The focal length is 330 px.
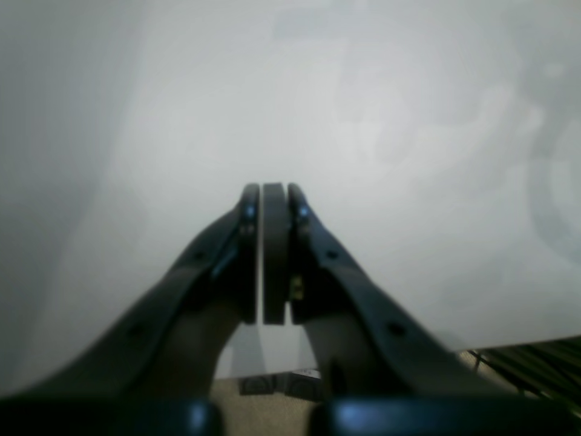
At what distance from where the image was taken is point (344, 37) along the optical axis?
18.1 centimetres

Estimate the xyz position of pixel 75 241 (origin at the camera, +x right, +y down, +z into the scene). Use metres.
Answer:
(-0.128, 0.014, 0.187)

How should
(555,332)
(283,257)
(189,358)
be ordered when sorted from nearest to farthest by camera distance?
(189,358) → (283,257) → (555,332)

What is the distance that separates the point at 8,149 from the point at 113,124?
68mm

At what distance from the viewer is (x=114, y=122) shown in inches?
7.34

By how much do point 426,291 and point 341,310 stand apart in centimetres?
12.0

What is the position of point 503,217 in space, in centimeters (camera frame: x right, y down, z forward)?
(10.7, 0.0, 17.3)

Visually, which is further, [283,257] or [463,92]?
[463,92]

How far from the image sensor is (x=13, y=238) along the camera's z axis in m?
0.19

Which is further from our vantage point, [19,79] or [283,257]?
[19,79]

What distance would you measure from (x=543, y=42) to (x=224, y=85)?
167 millimetres

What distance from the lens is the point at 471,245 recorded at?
17.4cm

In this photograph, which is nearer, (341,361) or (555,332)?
(341,361)

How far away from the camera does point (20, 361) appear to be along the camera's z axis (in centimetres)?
18.8

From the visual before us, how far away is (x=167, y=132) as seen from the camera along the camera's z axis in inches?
7.28

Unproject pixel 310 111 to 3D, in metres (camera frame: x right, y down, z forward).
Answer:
(0.011, -0.058, 0.181)

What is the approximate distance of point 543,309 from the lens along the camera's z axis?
0.557ft

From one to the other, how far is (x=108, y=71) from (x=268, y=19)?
9.8 centimetres

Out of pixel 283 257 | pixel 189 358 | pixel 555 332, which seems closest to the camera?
pixel 189 358

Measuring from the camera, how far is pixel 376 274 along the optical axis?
0.580ft

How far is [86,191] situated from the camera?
187mm

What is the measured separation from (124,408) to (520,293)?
0.626ft

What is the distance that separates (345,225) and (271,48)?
106mm
